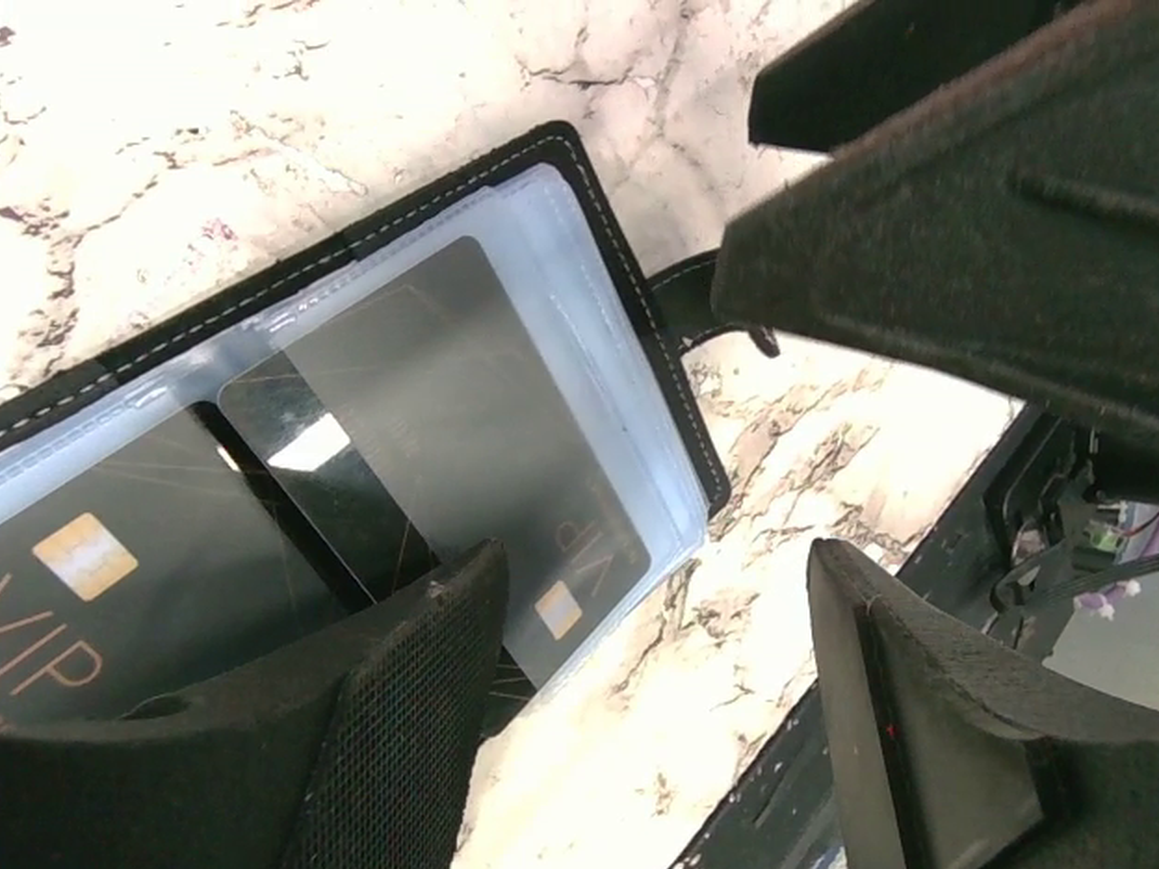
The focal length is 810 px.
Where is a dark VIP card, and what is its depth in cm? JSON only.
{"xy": [418, 385], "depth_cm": 15.0}
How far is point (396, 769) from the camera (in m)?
0.092
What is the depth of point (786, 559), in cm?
24.8
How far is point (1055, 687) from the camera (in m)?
0.079
